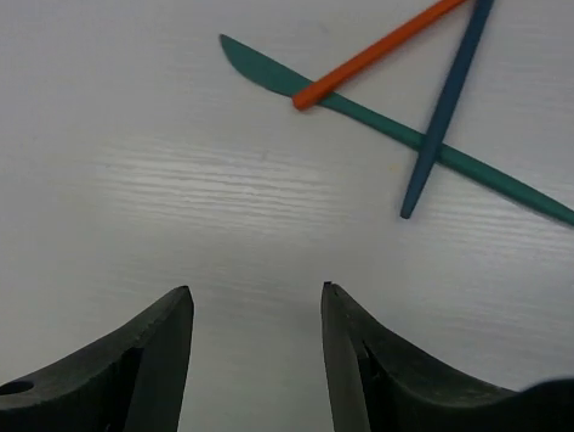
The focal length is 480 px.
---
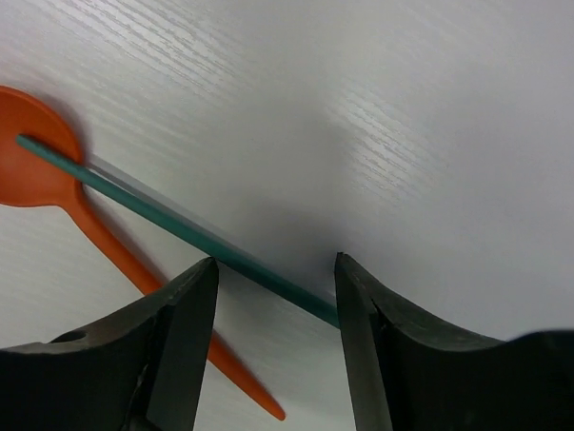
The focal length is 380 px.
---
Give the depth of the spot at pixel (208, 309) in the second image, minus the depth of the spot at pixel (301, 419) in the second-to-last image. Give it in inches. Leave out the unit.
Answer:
-4.1
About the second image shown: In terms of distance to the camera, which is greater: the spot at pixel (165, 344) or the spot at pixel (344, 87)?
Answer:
spot at pixel (344, 87)
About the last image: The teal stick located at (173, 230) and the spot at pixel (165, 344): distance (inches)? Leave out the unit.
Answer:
3.0
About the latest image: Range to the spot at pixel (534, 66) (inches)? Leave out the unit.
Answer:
5.3
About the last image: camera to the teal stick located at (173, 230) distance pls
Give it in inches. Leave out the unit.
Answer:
5.9
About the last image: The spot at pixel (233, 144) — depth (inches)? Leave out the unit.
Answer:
5.6
